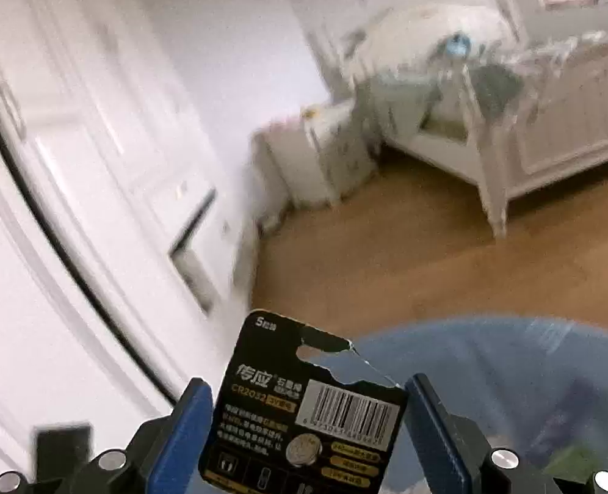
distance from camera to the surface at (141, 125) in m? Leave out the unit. 1.257
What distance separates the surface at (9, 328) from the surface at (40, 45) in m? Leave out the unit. 0.761
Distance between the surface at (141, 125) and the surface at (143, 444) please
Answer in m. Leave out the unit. 1.397
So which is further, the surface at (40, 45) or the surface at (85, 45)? surface at (85, 45)
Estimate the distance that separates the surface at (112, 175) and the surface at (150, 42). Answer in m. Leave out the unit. 1.329
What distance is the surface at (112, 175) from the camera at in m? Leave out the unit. 0.913
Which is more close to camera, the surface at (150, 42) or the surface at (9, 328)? surface at (9, 328)
